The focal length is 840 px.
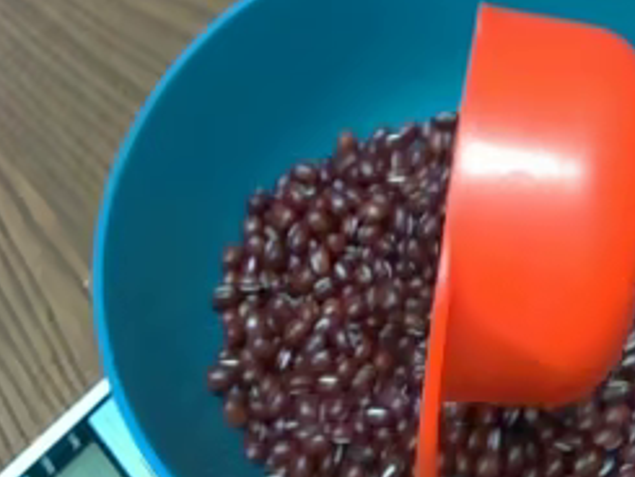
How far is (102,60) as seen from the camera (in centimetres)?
36.4

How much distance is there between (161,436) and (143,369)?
0.71 inches

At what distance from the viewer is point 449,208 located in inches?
4.31

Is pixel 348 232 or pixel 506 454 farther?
pixel 348 232

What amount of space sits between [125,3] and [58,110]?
0.185 feet

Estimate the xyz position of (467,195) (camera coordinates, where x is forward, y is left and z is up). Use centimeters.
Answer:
(10.9, -2.0, 0.6)

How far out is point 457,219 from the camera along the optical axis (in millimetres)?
109

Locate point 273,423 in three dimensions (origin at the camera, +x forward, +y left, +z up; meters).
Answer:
(0.204, 0.010, -0.045)

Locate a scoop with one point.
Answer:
(532,226)

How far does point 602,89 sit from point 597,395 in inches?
4.39

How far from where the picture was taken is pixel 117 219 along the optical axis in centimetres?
19.7

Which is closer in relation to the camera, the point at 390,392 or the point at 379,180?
the point at 390,392

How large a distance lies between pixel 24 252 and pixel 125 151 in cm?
14.1

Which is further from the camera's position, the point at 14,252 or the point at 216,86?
the point at 14,252

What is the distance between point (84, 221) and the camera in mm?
326

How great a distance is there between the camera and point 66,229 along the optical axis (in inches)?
12.86

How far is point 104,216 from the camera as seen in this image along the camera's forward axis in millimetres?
194

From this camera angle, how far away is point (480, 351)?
4.49 inches
